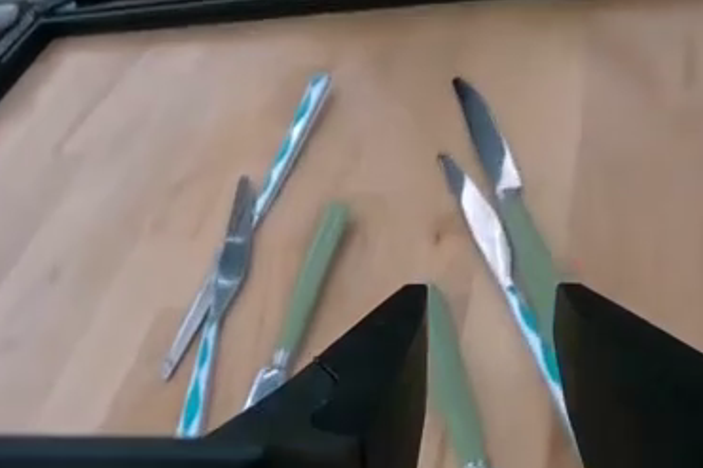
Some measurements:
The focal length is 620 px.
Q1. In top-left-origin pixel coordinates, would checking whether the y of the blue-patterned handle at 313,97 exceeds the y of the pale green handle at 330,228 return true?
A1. no

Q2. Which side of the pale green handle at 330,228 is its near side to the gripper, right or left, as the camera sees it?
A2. right

